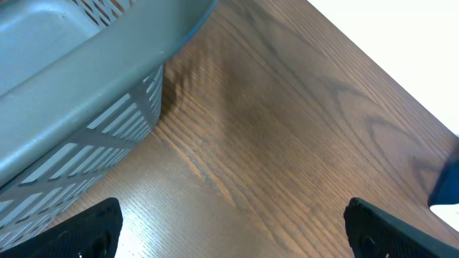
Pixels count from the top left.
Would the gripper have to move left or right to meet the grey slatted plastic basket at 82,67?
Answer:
left
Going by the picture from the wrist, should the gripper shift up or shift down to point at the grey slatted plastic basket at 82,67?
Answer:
up
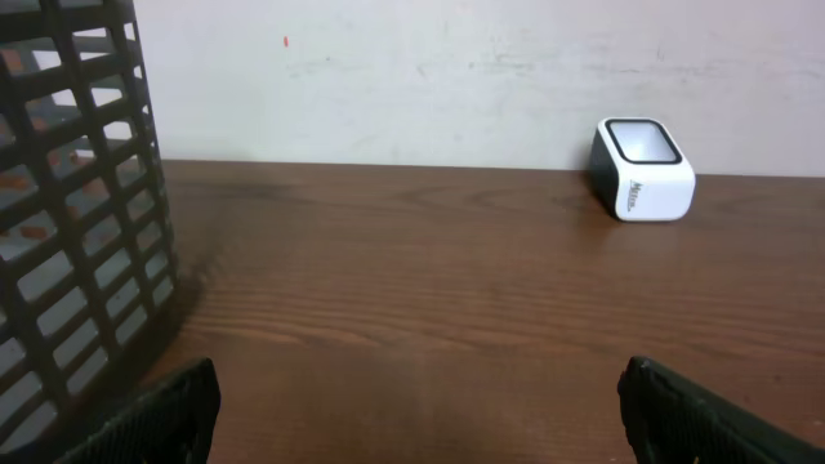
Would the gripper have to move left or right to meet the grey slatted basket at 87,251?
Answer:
left
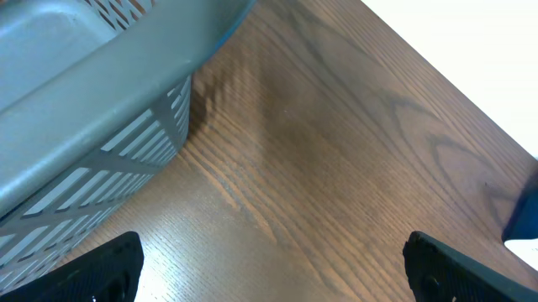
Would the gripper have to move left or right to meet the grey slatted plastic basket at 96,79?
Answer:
left
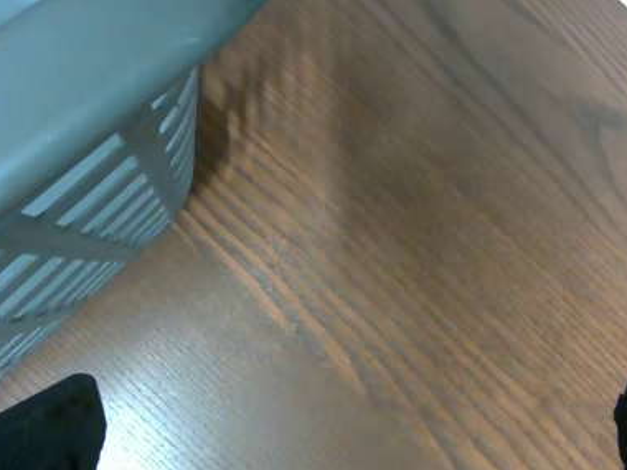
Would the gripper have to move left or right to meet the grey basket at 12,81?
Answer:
left
